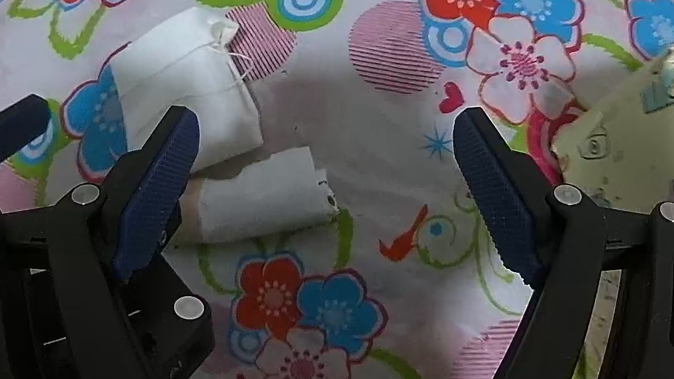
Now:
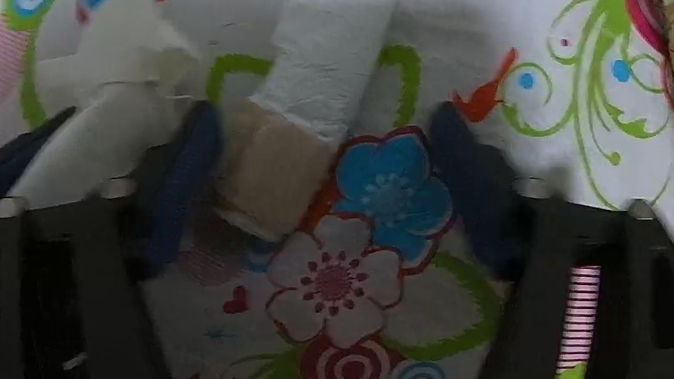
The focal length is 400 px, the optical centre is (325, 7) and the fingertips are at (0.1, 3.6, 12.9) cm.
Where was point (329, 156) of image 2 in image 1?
[290, 289]
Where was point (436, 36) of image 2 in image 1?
[365, 198]
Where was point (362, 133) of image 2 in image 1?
[312, 273]
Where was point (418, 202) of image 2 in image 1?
[356, 317]
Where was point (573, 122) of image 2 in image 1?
[474, 254]
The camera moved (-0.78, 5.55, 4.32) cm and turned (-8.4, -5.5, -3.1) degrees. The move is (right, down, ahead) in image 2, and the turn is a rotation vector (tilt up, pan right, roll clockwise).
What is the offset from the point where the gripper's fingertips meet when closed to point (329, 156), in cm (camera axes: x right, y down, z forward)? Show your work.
Same point in image 1: (290, 289)
Lens distortion: too large to triangulate
Depth ≈ 11.1 cm
Right of the camera ≈ 0.1 cm
Down from the camera ≈ 4.3 cm
Offset = (right, down, depth) − fingertips = (0.1, 4.3, 11.1) − (0.1, 3.6, 12.9) = (0.0, 0.7, -1.8) cm
Would the fingertips close on that exact spot? yes
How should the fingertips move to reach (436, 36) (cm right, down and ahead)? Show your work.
Same point in image 1: (365, 198)
Lens distortion: too large to triangulate
Depth ≈ 13.8 cm
Right of the camera ≈ 4.0 cm
Down from the camera ≈ 1.0 cm
Offset = (right, down, depth) − fingertips = (4.0, 1.0, 13.8) − (0.1, 3.6, 12.9) = (3.9, -2.6, 0.9) cm
Would the fingertips close on that exact spot? no
